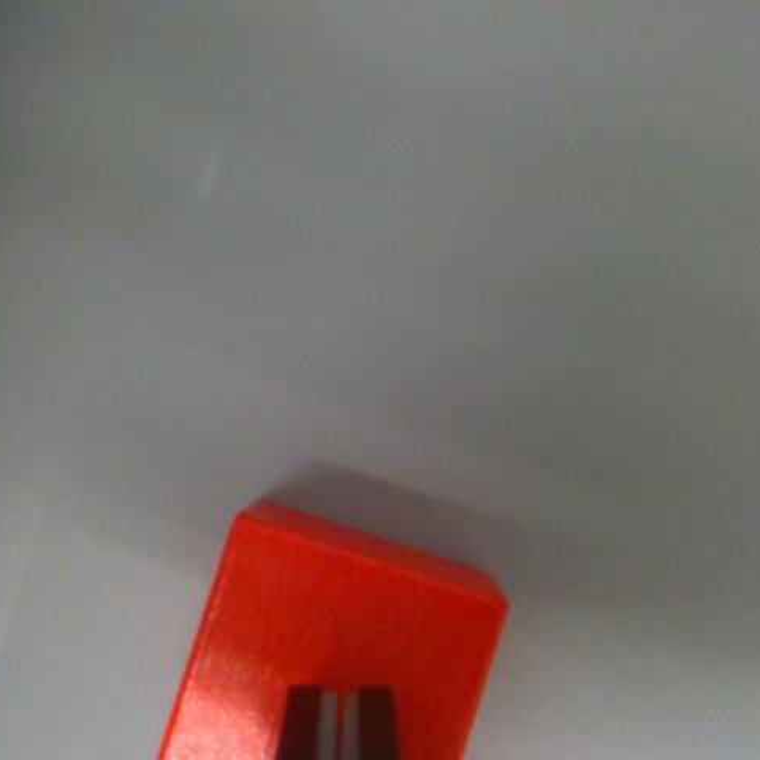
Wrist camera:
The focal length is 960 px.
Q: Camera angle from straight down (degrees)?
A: 1 degree
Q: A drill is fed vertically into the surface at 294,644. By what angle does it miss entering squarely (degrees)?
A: 1 degree
